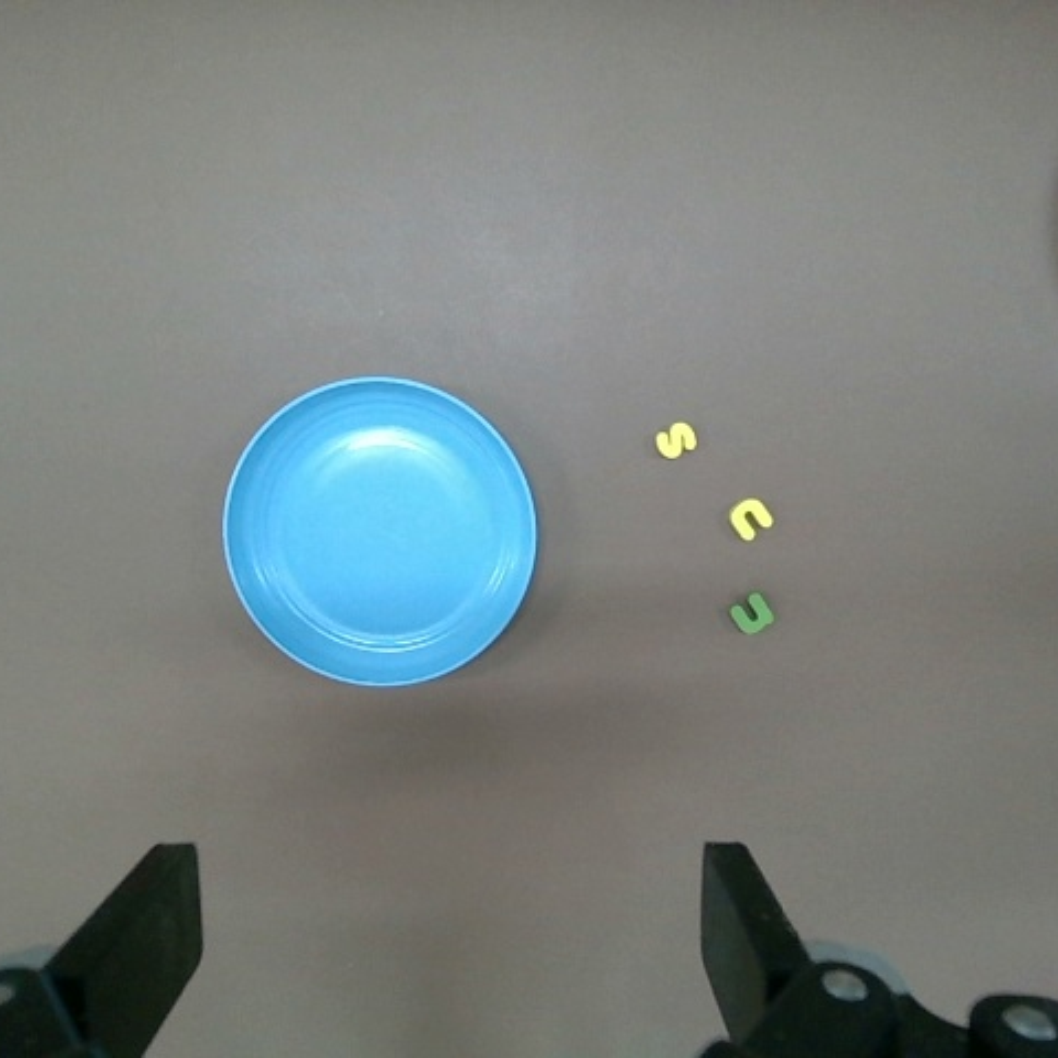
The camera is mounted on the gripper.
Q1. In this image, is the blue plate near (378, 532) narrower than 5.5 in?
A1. No

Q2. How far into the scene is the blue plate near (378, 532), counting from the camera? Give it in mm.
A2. 560 mm

